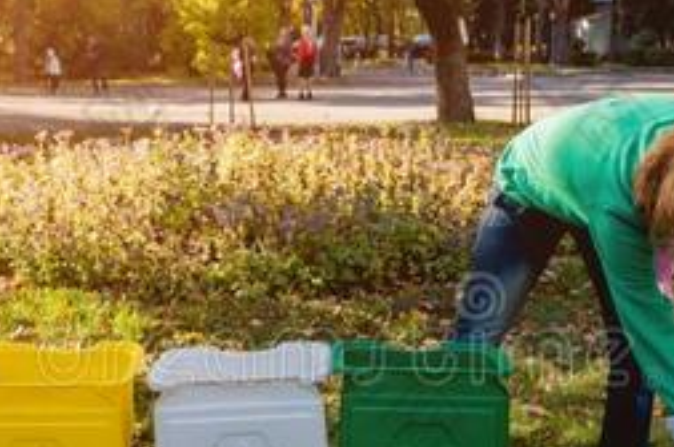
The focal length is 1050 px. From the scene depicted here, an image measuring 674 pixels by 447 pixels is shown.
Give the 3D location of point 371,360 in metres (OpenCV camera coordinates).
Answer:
(0.11, 0.42, 3.20)

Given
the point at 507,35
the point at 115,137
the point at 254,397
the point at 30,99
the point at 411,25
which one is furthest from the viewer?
the point at 411,25

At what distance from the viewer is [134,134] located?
1506 centimetres

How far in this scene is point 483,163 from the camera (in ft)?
30.3

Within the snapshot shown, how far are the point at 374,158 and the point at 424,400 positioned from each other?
5.22 metres

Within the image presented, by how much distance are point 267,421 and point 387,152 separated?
18.3 feet

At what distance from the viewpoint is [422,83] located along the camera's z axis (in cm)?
3296

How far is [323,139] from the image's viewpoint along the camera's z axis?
8.82 meters

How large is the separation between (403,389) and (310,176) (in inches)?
186

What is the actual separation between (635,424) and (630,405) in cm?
8

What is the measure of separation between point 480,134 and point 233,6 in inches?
156

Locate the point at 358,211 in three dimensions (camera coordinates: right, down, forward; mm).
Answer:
(151, -78, 7487)

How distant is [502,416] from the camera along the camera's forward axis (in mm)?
3073

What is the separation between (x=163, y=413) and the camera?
9.97 feet

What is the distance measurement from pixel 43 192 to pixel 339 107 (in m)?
15.0

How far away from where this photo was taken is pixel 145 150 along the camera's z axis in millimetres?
8089

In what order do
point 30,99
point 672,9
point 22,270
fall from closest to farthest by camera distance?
point 22,270 → point 30,99 → point 672,9

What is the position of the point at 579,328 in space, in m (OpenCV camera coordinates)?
(1.43, 0.62, 6.17)

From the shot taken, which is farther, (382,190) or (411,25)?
(411,25)

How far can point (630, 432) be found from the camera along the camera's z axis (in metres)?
3.50

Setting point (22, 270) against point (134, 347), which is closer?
point (134, 347)

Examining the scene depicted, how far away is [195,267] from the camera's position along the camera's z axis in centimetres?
691

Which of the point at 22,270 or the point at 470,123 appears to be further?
the point at 470,123
